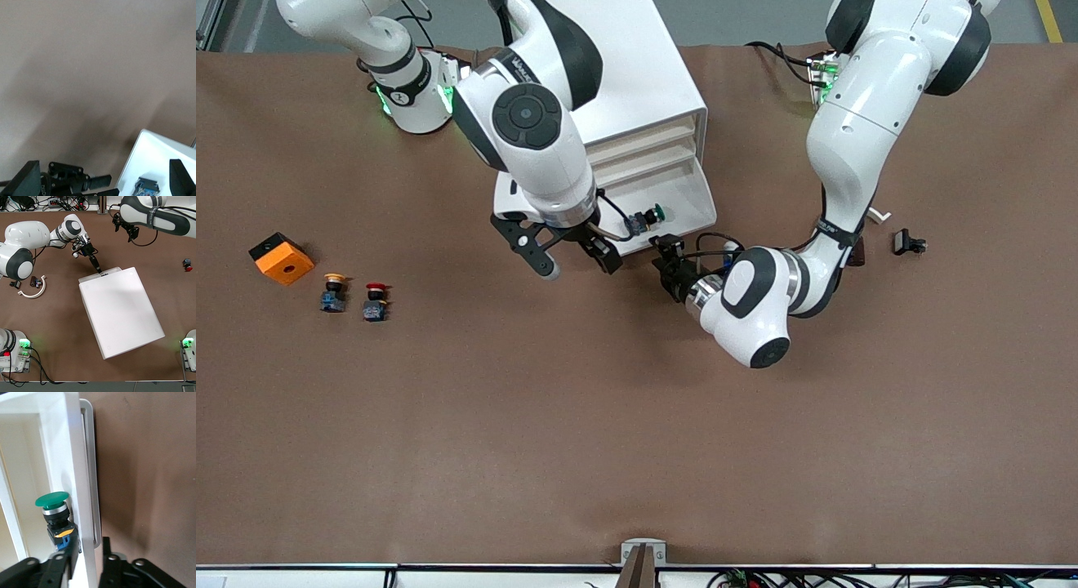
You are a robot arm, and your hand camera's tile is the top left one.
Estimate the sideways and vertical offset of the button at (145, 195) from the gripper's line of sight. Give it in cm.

5.4 centimetres right and 13.5 centimetres down

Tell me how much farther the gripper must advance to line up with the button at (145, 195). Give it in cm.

approximately 16.3 centimetres

